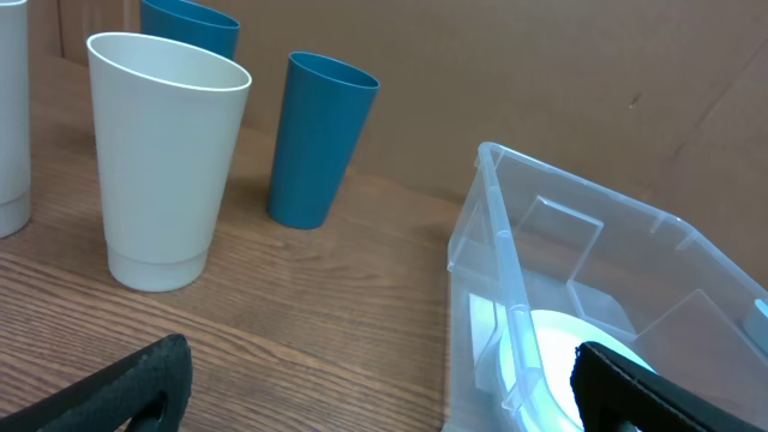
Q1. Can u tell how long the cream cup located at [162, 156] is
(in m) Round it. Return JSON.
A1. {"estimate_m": 0.18}

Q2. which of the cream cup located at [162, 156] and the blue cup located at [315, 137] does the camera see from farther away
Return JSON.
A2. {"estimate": "blue cup"}

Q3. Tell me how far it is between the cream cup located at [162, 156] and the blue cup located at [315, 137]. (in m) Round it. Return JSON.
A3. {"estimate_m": 0.16}

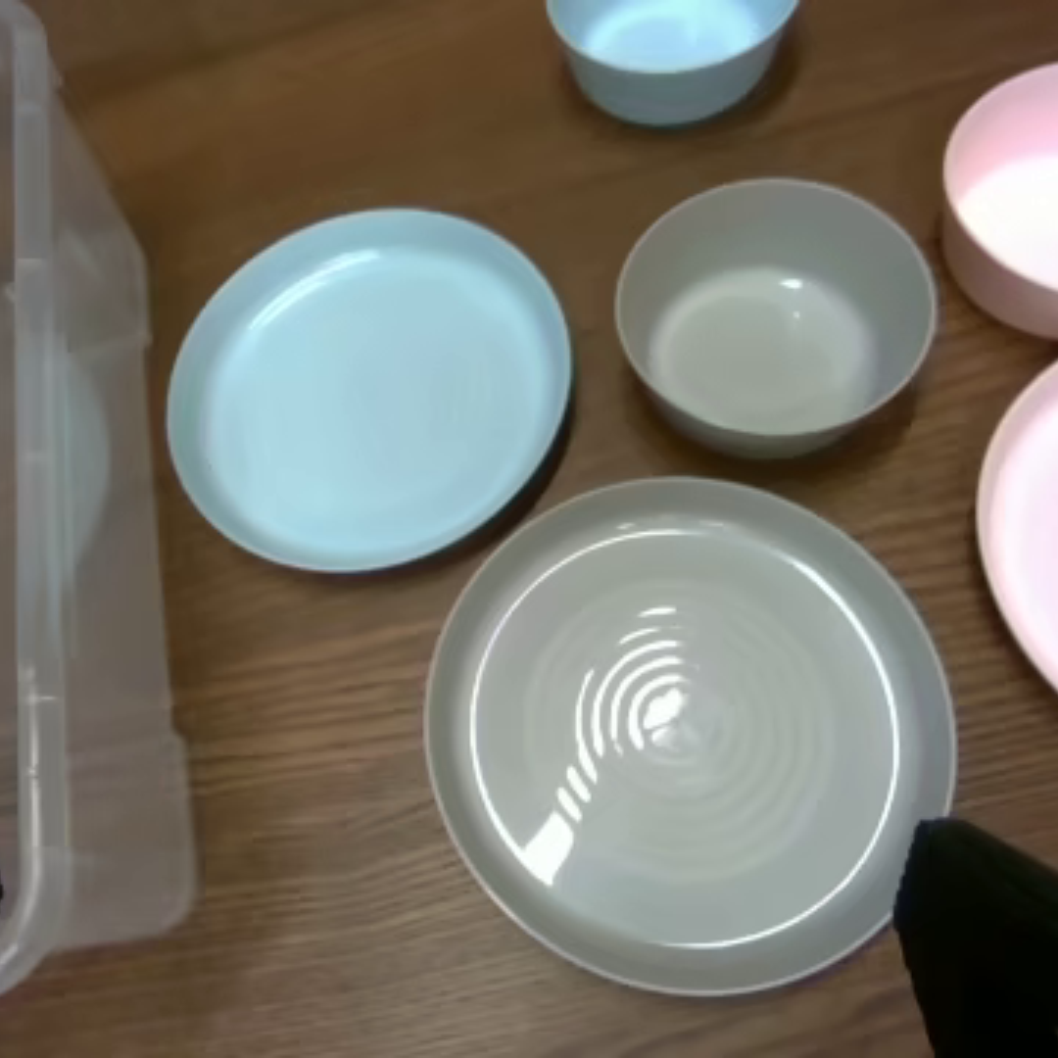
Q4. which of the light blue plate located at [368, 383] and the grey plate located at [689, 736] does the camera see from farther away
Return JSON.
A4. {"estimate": "light blue plate"}

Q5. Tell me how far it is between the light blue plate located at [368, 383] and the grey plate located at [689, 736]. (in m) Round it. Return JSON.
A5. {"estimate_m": 0.21}

